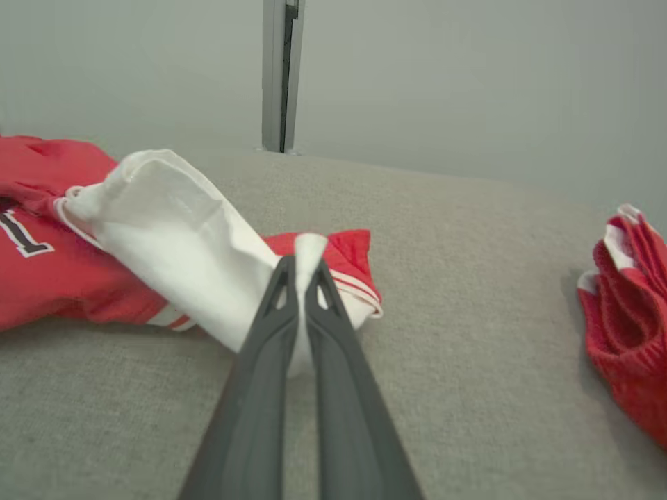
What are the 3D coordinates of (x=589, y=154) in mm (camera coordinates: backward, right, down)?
(-641, 465, -174)

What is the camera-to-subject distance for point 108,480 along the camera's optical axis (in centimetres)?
12.0

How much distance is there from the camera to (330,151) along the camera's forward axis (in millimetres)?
678

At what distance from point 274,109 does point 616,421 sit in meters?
0.630

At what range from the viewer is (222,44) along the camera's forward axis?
0.567 meters

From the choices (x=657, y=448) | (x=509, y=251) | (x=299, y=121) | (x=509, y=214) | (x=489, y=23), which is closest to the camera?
(x=657, y=448)

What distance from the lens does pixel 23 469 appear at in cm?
11.7

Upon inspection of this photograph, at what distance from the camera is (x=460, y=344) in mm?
196

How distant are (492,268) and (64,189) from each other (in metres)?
0.272

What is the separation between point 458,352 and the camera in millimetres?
191

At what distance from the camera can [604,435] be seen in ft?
0.559

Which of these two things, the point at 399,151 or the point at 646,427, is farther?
the point at 399,151

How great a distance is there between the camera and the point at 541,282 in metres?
0.253

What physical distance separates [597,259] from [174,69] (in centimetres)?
67.5

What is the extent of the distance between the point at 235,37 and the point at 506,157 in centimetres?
53.6

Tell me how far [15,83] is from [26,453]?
82.4 centimetres

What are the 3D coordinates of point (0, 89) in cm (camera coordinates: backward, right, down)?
(-61.7, -68.1, -33.0)

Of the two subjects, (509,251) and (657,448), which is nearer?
(657,448)

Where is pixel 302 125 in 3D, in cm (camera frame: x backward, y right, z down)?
(-65.2, -6.0, -24.2)

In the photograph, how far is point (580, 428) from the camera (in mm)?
171

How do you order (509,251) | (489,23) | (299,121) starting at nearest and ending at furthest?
(509,251)
(489,23)
(299,121)

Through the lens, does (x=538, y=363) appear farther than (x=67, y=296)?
Yes

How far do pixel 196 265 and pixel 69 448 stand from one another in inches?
3.55
